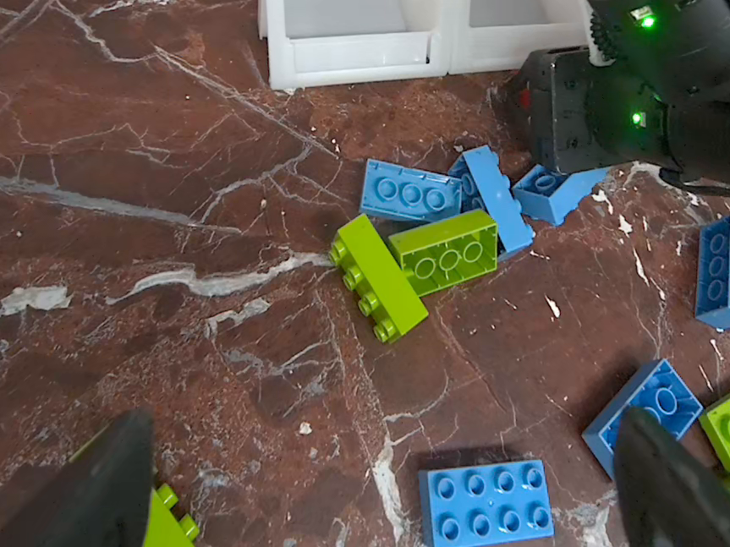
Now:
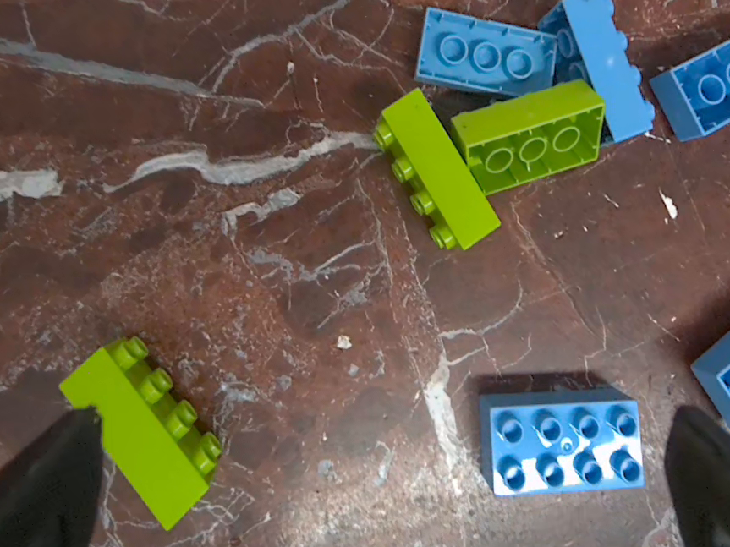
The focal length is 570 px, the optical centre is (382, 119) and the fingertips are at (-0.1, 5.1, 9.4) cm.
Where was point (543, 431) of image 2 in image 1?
[471, 488]
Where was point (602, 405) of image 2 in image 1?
[516, 464]
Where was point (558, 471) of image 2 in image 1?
[485, 523]
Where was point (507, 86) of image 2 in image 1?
[427, 216]
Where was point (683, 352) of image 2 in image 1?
[575, 425]
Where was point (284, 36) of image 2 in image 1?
[259, 180]
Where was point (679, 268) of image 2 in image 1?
[565, 356]
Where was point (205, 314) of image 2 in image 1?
[188, 408]
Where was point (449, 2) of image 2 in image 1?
[383, 156]
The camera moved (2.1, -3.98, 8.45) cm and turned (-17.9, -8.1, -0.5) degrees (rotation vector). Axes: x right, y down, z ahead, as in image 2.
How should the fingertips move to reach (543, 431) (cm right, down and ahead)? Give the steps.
Same point in image 1: (471, 488)
Lens distortion: small
Corrected for the turn = (471, 488) rotated by (17.9, 8.1, 0.5) degrees = (536, 279)
Shift in y = 279 − 431 = -152 px
Pixels from centre = 279 − 119 = 160 px
Depth = (focal length × move down − pixels from centre × move ahead) / shift = (570 × (-3.98) − 160 × 8.45) / (-152) = (-2268.6 − 1352) / (-152) = -3620.6 / (-152) = 23.8 cm
Right of the camera ≈ 6.7 cm
Down from the camera ≈ 12.2 cm
Offset = (right, down, depth) − fingertips = (6.7, 12.2, 23.8) − (-0.1, 5.1, 9.4) = (6.8, 7.1, 14.4) cm
Between the fingers? no
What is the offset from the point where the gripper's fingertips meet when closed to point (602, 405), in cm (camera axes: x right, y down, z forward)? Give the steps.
Same point in image 1: (516, 464)
Lens distortion: small
Corrected for the turn = (516, 464) rotated by (17.9, 8.1, 0.5) degrees = (580, 263)
Shift in y = 263 − 405 = -142 px
Pixels from centre = 263 − 119 = 144 px
Depth = (focal length × move down − pixels from centre × move ahead) / shift = (570 × (-3.98) − 144 × 8.45) / (-142) = (-2268.6 − 1216.8) / (-142) = -3485.4 / (-142) = 24.5 cm
Right of the camera ≈ 9.5 cm
Down from the camera ≈ 11.6 cm
Offset = (right, down, depth) − fingertips = (9.5, 11.6, 24.5) − (-0.1, 5.1, 9.4) = (9.6, 6.5, 15.1) cm
Between the fingers? no
